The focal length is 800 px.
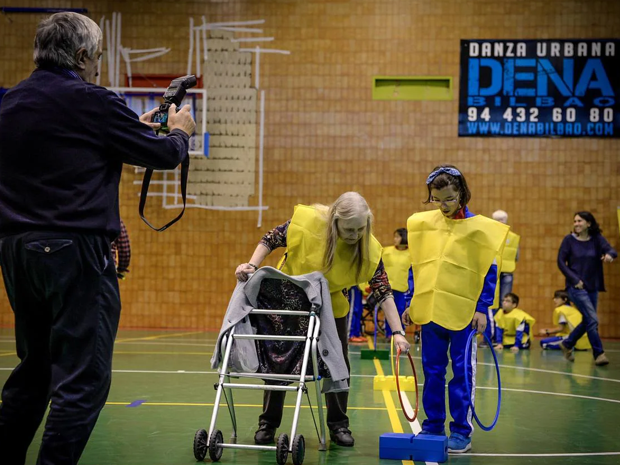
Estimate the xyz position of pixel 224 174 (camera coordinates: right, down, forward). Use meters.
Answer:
(-1.50, -1.02, 14.06)

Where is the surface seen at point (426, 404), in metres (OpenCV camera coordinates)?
(0.73, 1.08, 5.03)

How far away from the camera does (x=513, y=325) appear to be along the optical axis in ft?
39.5

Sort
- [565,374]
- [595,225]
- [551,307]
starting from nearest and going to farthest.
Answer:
[565,374], [595,225], [551,307]

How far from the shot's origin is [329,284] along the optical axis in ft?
16.5

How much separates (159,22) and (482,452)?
1117cm

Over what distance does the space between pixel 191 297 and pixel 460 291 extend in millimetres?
9480

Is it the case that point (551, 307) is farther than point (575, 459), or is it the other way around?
point (551, 307)

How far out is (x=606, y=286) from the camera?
13.9 metres

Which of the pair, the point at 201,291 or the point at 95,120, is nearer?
the point at 95,120

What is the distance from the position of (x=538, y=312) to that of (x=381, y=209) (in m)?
3.21

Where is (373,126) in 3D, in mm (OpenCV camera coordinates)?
(1118, -1854, 14094)

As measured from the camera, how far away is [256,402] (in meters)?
6.72

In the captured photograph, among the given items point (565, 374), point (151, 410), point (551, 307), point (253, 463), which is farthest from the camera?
point (551, 307)

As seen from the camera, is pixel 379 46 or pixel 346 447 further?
pixel 379 46

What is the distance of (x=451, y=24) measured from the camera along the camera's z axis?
14024 mm

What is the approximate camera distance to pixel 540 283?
13851mm

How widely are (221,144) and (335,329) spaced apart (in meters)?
9.63

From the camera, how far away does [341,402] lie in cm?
528

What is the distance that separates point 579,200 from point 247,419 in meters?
9.66

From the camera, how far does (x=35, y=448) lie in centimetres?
482

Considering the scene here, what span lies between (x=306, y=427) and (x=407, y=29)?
9.86 meters

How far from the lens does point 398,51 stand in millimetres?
14098
